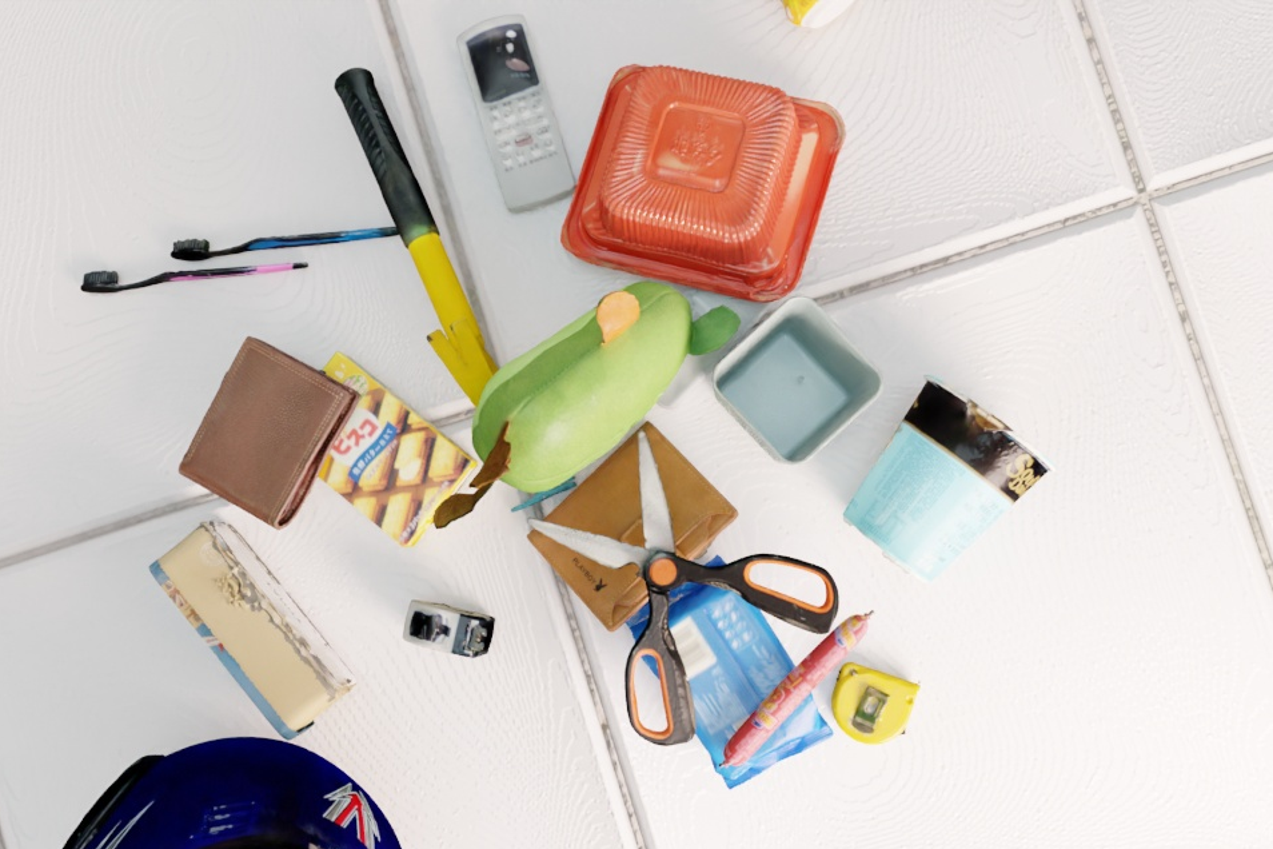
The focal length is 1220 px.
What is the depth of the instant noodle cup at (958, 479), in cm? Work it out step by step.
Edge pixels: (997, 417), (882, 550)
Real size across the line of sight ≈ 12.6 cm
Size in the image = √((997 − 882)² + (550 − 417)²) = 176 px
Depth = focal length × real size / size in the image = 1220 × 12.6 / 176 = 87.3 cm
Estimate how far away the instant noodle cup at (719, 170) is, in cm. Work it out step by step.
Edge pixels: (589, 145), (820, 215)
Real size across the line of sight ≈ 17.7 cm
Size in the image = √((820 − 589)² + (215 − 145)²) = 241 px
Depth = focal length × real size / size in the image = 1220 × 17.7 / 241 = 89.6 cm
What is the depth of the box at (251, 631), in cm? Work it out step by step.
Edge pixels: (183, 538), (323, 712)
Real size across the line of sight ≈ 17.0 cm
Size in the image = √((323 − 183)² + (712 − 538)²) = 223 px
Depth = focal length × real size / size in the image = 1220 × 17.0 / 223 = 93.0 cm
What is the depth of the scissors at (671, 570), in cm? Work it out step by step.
Edge pixels: (531, 521), (693, 731)
Real size across the line of sight ≈ 18.7 cm
Size in the image = √((693 − 531)² + (731 − 521)²) = 265 px
Depth = focal length × real size / size in the image = 1220 × 18.7 / 265 = 86.1 cm
